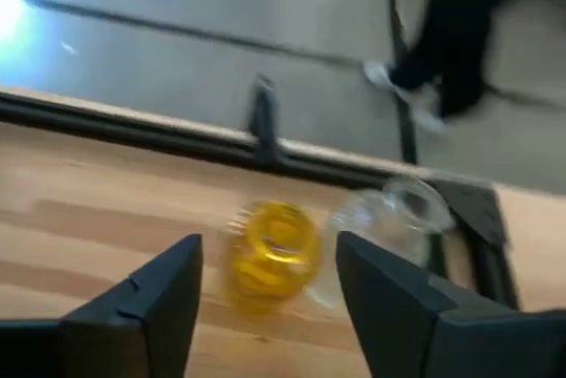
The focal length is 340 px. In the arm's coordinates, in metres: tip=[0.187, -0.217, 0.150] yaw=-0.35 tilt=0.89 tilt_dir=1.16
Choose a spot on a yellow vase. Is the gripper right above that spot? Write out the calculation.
Yellow vase: at (276, 247)
Going straight down, the gripper lands at: (236, 327)
Error right in the image ≈ 0.018 m
Error up in the image ≈ 0.032 m
Image right, in the arm's axes = (cos(yaw), sin(yaw)) = (cos(-0.35), sin(-0.35)) = (0.939, -0.343)
Image up, in the arm's axes = (-sin(yaw), cos(yaw)) = (0.343, 0.939)
Move = error right × image right + error up × image up = 0.018 × (0.939, -0.343) + 0.032 × (0.343, 0.939) = (0.028, 0.024) m
Target = tip + move = (0.187, -0.217) + (0.028, 0.024) = (0.215, -0.193) m
Length of the move = √(0.028² + 0.024²) = 0.037 m
Lined up (within 0.02 m)? 0.037 ≥ 0.02, so no
